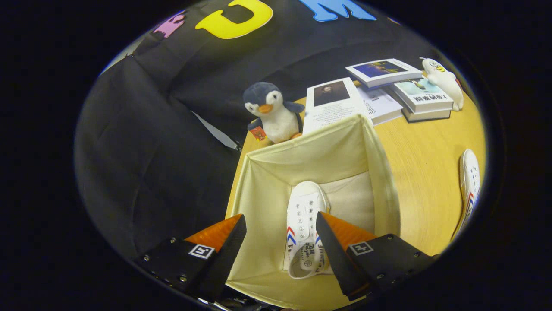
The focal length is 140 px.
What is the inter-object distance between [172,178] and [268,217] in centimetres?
66.4

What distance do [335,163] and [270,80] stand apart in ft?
1.94

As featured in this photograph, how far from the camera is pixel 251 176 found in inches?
8.96

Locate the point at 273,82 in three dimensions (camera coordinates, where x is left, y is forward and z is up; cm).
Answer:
(3.1, 59.2, 44.1)

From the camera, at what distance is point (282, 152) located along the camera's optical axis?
213 millimetres

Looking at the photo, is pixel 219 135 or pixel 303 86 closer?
pixel 303 86

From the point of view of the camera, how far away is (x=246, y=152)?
58.2 centimetres

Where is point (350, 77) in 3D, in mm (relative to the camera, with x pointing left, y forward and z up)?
(-319, 474, 436)

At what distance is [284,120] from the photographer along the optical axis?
38.1cm

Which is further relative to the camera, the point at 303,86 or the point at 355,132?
the point at 303,86

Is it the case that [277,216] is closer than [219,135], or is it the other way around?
[277,216]

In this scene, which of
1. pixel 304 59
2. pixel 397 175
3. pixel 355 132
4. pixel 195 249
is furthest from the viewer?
pixel 304 59

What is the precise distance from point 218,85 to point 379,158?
807mm

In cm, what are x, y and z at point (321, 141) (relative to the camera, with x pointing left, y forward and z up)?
(-5.6, 18.4, 3.0)

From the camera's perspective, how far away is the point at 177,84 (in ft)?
1.84

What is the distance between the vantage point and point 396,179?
21.1cm

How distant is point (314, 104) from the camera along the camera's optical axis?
1.237 ft

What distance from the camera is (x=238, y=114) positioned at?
80.6 centimetres

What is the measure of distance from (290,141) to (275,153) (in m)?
0.04

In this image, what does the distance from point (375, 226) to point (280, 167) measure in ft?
0.71

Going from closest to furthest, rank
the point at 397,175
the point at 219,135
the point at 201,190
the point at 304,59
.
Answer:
the point at 397,175 < the point at 304,59 < the point at 201,190 < the point at 219,135

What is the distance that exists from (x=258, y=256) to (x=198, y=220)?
682mm

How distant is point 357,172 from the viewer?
255mm
